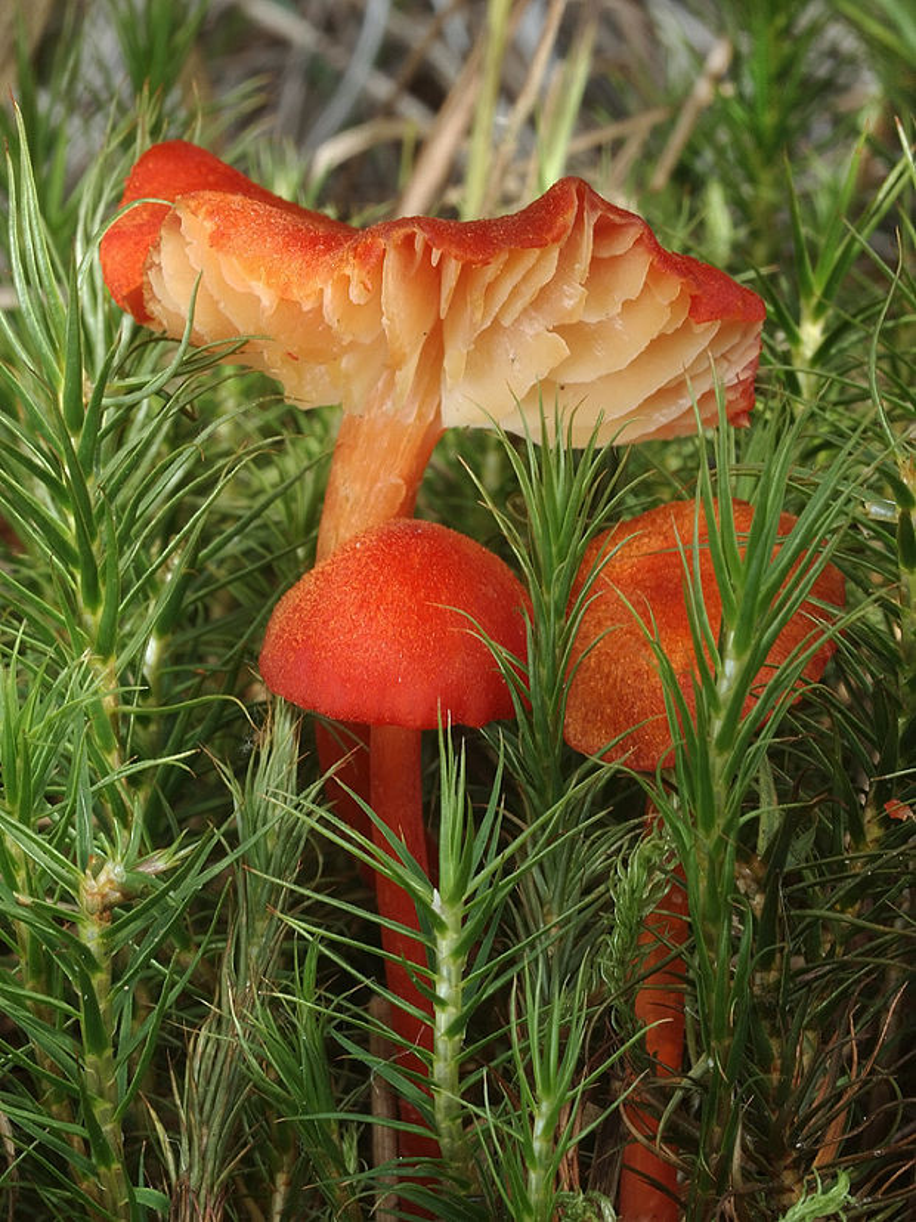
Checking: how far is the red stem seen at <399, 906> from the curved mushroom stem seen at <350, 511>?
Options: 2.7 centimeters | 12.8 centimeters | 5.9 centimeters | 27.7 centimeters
2.7 centimeters

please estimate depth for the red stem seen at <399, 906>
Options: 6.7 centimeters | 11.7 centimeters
11.7 centimeters

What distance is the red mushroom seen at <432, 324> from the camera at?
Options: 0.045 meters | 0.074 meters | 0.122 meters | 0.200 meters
0.122 meters

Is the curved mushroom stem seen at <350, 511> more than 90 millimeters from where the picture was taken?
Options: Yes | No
Yes

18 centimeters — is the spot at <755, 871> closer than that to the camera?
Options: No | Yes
Yes

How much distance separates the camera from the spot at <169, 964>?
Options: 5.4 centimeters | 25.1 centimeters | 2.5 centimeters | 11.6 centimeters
11.6 centimeters

